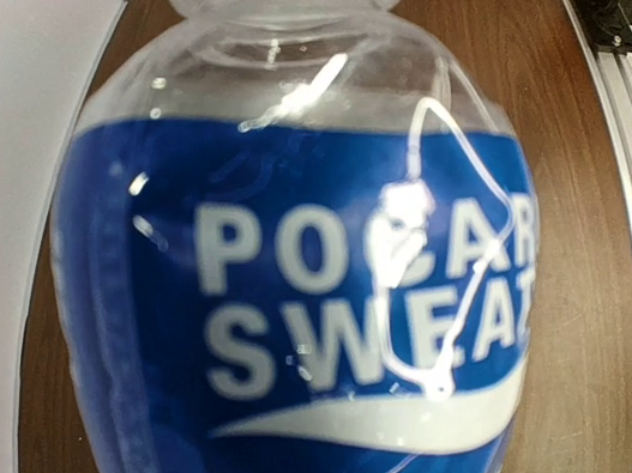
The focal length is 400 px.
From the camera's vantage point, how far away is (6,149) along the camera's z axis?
1.418ft

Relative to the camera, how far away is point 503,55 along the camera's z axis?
39.2 centimetres

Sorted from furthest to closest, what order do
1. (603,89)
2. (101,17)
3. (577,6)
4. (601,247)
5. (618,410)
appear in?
(101,17) → (577,6) → (603,89) → (601,247) → (618,410)

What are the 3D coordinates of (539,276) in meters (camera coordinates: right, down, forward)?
(0.193, 0.033, 0.312)

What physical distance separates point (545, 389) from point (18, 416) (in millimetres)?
610

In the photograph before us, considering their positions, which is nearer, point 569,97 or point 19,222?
point 569,97

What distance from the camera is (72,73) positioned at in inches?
21.18

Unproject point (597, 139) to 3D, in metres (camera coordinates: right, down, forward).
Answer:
(0.286, -0.103, 0.336)

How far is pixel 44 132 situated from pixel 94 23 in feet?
0.759

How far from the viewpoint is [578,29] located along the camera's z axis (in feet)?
1.251

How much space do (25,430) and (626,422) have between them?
26.41 inches

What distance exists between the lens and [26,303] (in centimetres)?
44.7

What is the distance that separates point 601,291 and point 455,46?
304 mm

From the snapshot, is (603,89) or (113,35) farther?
(113,35)

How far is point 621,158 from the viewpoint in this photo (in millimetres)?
323

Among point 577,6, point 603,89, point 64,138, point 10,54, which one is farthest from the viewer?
point 64,138

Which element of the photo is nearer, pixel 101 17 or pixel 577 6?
pixel 577 6

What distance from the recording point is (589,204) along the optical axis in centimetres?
32.0

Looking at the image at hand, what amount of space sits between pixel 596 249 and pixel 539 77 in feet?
0.650

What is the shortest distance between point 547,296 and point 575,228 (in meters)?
0.072

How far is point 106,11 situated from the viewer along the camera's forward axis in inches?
23.38

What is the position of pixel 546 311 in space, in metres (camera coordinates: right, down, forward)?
(0.196, 0.063, 0.302)

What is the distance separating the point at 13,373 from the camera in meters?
0.420
